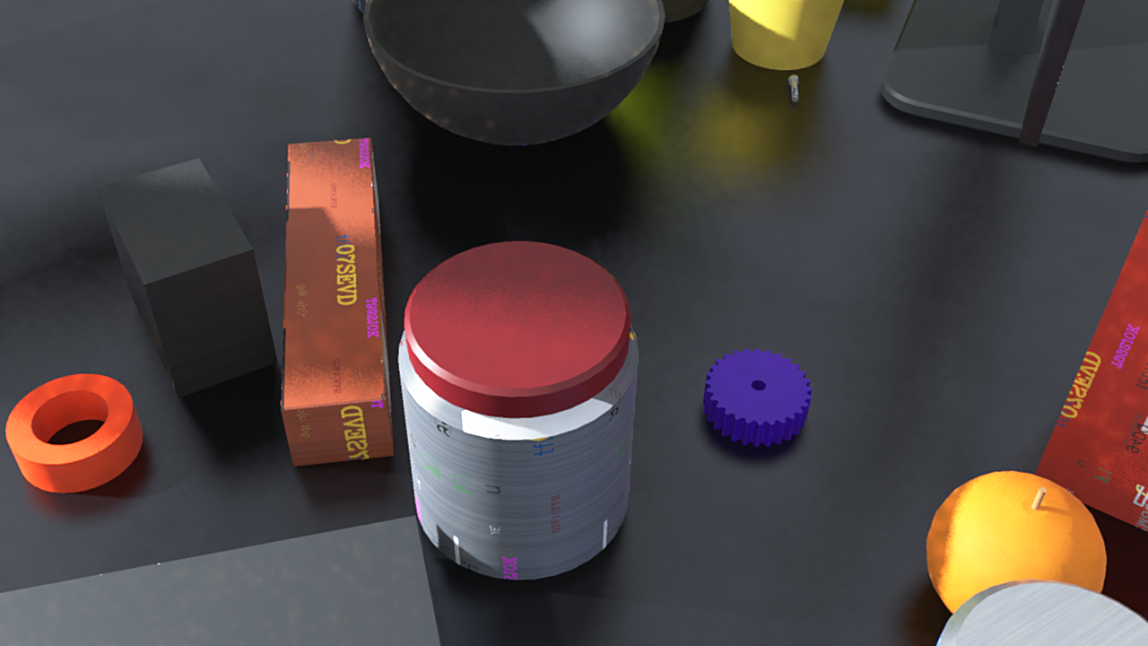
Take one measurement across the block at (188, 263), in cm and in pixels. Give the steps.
Physical size ≈ 10.3 cm
Edges: (159, 169), (226, 380)
Apparent size = √((226 - 159)² + (380 - 169)²) = 221 px
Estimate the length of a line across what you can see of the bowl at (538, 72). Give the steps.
Physical size ≈ 14.1 cm
Edges: (384, 72), (644, 72)
Apparent size = 644 - 384 = 260 px
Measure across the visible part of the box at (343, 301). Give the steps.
Physical size ≈ 4.4 cm
Edges: (284, 304), (383, 299)
Apparent size = √((383 - 284)² + (304 - 299)²) = 99 px
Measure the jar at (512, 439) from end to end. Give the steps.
Physical size ≈ 13.3 cm
Edges: (503, 578), (526, 242)
Apparent size = √((526 - 503)² + (578 - 242)²) = 337 px
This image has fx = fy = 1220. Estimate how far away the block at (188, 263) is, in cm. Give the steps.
Distance from the camera = focal length × physical size / apparent size = 1220 × 10.3 / 221 = 56.9 cm
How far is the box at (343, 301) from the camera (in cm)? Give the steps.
Distance from the camera = focal length × physical size / apparent size = 1220 × 4.4 / 99 = 54.2 cm
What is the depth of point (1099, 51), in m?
0.774
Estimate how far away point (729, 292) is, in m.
0.619
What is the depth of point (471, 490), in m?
0.451
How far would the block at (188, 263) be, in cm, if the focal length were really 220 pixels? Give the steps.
Distance from the camera = focal length × physical size / apparent size = 220 × 10.3 / 221 = 10.3 cm
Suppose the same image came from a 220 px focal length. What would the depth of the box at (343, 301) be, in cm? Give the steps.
Distance from the camera = focal length × physical size / apparent size = 220 × 4.4 / 99 = 9.8 cm
